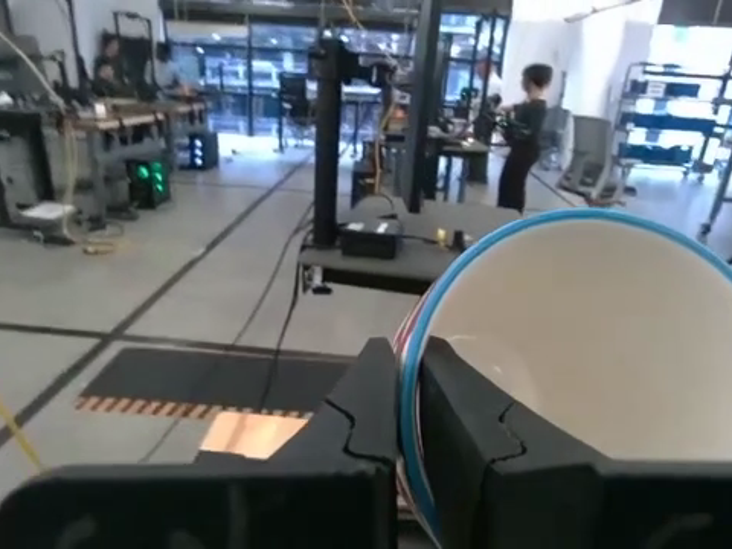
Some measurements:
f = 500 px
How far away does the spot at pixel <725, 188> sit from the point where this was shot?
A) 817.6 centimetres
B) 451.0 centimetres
B)
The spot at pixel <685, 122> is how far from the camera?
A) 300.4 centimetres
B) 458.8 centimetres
B)
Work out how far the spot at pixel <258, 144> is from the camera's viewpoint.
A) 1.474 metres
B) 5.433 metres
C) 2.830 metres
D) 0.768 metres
B)
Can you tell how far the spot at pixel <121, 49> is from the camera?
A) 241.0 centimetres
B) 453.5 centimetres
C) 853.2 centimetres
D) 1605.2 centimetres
B)
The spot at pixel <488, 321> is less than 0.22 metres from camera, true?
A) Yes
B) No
A)
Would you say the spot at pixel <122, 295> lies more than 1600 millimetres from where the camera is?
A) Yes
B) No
A)
